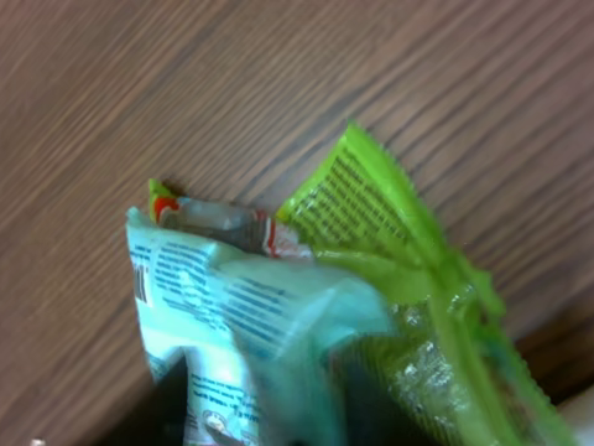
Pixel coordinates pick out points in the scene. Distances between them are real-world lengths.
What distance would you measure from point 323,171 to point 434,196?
0.052 m

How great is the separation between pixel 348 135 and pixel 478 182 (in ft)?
0.202

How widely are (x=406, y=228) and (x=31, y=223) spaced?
22.6cm

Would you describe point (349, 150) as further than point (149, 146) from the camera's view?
No

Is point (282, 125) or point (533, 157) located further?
point (282, 125)

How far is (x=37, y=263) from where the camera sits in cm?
24.1

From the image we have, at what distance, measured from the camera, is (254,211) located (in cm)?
20.5

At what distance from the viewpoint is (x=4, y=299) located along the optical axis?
247 mm

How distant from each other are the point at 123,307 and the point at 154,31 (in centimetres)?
16.1

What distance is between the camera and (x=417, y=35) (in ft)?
0.624

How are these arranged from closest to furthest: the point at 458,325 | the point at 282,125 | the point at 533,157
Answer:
the point at 458,325 → the point at 533,157 → the point at 282,125

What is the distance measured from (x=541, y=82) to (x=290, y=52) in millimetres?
114

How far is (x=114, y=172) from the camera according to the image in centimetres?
22.9

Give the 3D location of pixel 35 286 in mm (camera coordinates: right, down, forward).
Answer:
(-166, 41, 241)

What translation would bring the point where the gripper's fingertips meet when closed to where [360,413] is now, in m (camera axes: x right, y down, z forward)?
(0.018, -0.004, -0.029)

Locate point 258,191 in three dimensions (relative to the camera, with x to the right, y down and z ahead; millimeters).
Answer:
(-20, -16, 207)

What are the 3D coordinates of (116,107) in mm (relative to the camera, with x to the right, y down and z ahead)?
(-107, -69, 229)

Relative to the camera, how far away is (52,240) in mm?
238

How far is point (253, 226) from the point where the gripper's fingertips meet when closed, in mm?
112

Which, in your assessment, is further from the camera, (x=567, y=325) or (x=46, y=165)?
(x=46, y=165)

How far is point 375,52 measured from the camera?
0.195m

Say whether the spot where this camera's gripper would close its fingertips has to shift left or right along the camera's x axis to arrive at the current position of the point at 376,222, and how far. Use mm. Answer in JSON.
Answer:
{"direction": "right", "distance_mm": 43}

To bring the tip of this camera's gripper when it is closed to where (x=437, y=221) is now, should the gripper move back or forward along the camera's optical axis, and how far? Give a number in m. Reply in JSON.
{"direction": "forward", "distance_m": 0.092}

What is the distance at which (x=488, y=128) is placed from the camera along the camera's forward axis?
183mm

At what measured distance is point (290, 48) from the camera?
0.205 m

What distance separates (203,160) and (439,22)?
0.132 metres

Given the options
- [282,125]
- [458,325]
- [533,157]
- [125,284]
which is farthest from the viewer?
[125,284]
